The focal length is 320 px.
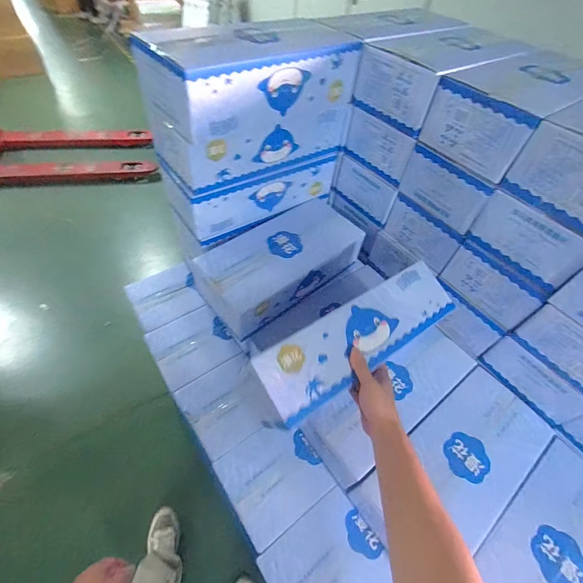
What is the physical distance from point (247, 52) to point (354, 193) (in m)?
0.412

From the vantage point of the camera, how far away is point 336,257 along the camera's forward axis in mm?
793

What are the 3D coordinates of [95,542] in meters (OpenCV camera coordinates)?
(-0.880, 1.126, 1.438)

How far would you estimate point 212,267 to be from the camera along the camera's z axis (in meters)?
0.698

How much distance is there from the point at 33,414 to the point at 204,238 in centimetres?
146.0

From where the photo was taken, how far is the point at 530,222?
0.564m

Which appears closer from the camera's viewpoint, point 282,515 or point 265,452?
point 282,515

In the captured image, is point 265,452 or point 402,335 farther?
point 265,452

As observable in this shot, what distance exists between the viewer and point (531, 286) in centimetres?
60.4

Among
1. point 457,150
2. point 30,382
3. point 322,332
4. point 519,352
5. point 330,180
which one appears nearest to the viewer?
point 322,332

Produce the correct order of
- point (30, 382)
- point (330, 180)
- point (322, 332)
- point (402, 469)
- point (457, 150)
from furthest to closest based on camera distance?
point (30, 382)
point (330, 180)
point (457, 150)
point (322, 332)
point (402, 469)

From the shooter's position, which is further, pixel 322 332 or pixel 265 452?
pixel 265 452

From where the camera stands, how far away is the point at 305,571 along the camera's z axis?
23.33 inches

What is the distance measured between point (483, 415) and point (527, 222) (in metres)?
0.403

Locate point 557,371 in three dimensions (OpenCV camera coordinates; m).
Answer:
(0.523, 0.158, 0.628)

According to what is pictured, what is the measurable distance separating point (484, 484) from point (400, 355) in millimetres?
281

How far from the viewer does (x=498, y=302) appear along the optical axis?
0.671 metres

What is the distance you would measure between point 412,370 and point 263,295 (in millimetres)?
379

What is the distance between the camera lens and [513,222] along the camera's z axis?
0.585 meters

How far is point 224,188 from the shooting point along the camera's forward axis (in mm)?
699

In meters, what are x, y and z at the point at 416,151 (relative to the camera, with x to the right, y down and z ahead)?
(0.267, -0.298, 0.684)

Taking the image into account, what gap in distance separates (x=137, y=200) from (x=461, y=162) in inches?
86.47

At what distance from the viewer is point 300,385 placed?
486 mm
